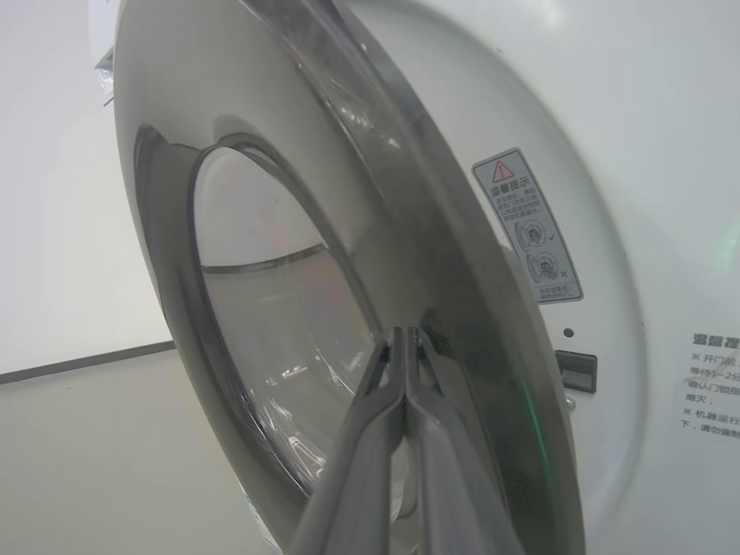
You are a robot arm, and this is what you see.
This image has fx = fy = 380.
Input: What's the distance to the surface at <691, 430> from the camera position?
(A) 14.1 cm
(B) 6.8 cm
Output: A
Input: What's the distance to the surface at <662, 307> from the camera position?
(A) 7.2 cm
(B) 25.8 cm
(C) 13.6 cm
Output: C
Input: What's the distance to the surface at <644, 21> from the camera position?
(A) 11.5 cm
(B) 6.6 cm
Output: A
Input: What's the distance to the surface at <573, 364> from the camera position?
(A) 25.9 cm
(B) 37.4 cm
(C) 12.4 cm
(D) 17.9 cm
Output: D
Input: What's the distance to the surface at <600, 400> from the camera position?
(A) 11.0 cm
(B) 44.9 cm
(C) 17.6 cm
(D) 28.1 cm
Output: C
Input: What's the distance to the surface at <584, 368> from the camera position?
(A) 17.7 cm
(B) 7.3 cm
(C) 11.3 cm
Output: A
